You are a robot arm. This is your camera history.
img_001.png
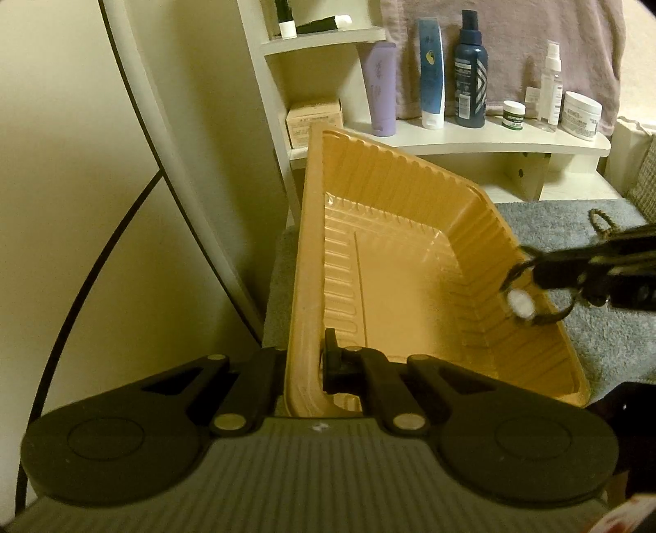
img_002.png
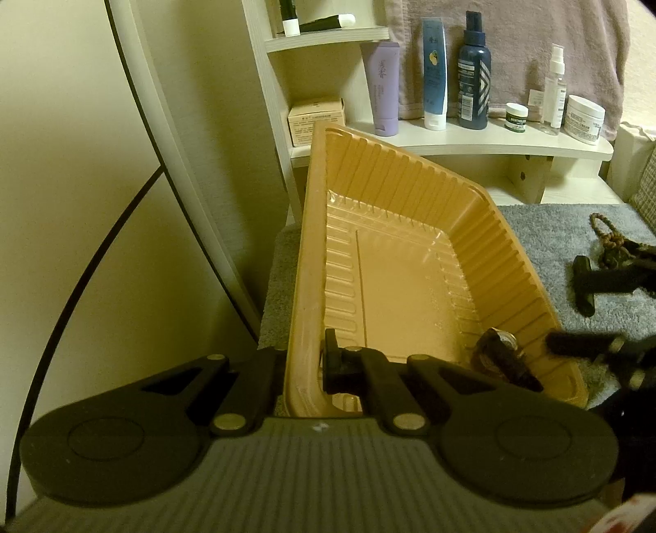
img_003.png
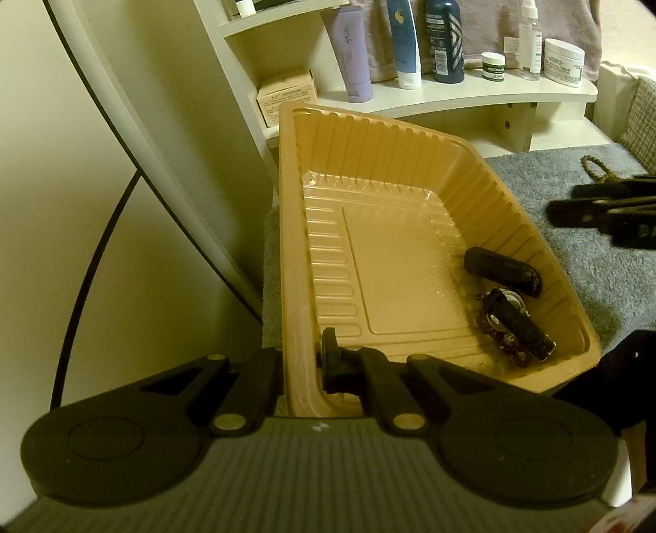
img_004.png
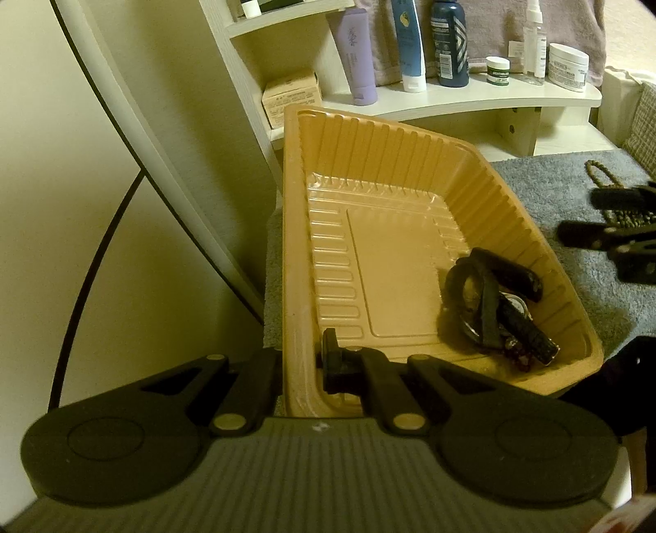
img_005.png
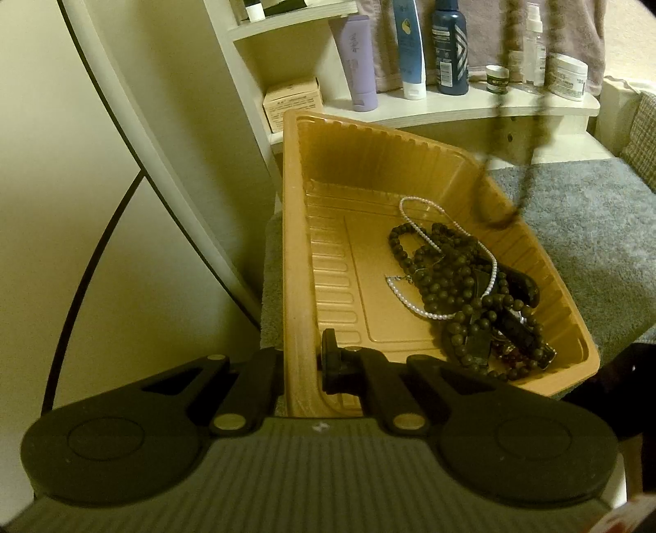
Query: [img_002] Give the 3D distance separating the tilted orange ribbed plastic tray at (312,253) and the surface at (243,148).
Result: Roughly 12.1 inches.
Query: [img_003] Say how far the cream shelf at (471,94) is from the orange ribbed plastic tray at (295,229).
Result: Roughly 10.5 inches.
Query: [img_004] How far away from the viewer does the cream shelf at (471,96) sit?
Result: Roughly 10.7 inches.
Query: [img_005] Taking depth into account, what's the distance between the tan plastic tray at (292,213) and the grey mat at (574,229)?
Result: Roughly 12.2 inches.
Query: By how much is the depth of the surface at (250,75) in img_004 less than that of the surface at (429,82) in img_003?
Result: 1.6 inches.
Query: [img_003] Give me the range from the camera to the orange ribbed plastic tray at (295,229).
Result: Roughly 6.0 inches.
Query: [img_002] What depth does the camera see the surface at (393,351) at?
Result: Roughly 7.8 inches.
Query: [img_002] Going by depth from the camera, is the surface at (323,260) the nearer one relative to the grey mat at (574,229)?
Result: Yes.
